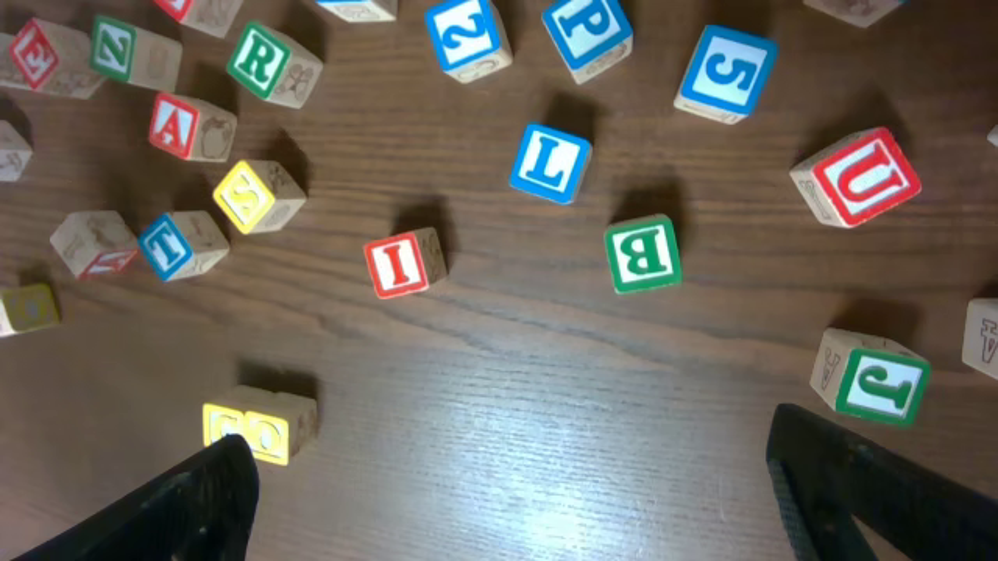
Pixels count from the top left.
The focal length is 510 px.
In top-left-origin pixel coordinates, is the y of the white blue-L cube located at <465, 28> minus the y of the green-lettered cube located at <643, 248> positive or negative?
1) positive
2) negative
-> 2
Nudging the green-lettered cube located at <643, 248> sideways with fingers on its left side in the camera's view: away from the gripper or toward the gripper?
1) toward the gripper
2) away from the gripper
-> 2
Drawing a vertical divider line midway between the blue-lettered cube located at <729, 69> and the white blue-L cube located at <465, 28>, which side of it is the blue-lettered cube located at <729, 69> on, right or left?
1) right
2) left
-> 1
